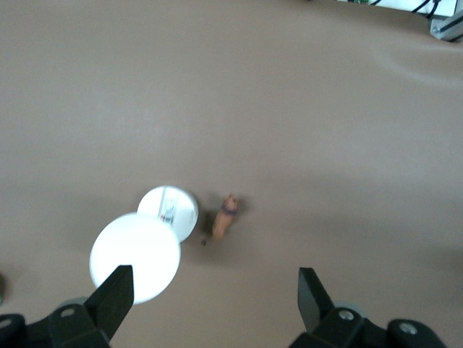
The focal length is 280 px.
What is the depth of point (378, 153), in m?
0.580
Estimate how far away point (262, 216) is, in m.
0.592
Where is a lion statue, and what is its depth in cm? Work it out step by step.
Pixel: (225, 217)
Edges: (216, 213), (231, 221)
Apparent size = sqrt((231 - 216)^2 + (221 - 213)^2) = 17 px
True size ≈ 3.3 cm
Distance = focal length * true size / apparent size = 280 * 3.3 / 17 = 54.4 cm
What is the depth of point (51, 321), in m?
0.101
